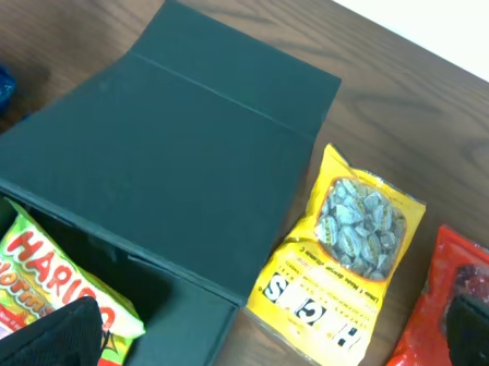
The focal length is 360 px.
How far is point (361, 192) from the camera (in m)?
0.310
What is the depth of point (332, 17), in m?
0.389
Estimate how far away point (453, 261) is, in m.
0.302
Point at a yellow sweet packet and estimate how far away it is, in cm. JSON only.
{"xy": [321, 287], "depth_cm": 27.8}
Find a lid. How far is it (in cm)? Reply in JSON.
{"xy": [158, 159], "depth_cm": 27.0}
